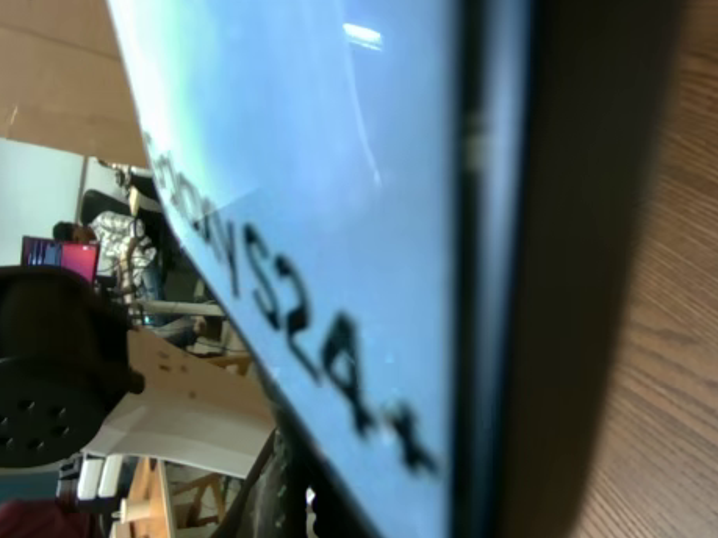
Pick the farther one: the surface at 116,493 or the surface at 620,404.
surface at 116,493
Kindly provide the distance between the surface at 679,312 and the surface at 197,423. Give it in millimetres. Number only.
323
Of the surface at 715,321 and the surface at 197,423, which one is farther from the camera?
surface at 715,321
What's the depth of the surface at 649,383 in this frame? Give it in millimetres. Number only.
367
